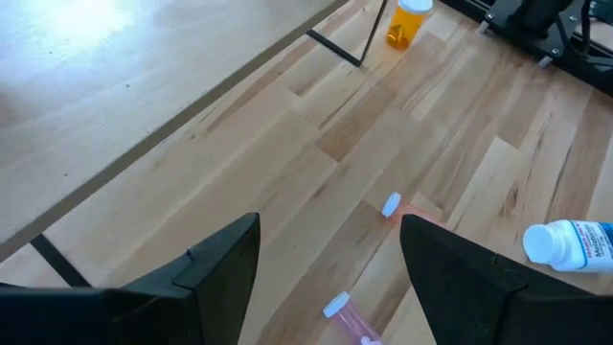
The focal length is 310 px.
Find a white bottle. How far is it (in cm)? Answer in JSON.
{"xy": [567, 244], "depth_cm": 30.4}
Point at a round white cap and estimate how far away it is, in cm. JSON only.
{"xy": [541, 245], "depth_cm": 31.8}
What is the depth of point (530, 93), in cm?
45.1
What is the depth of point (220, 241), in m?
0.080
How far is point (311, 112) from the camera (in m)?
0.385
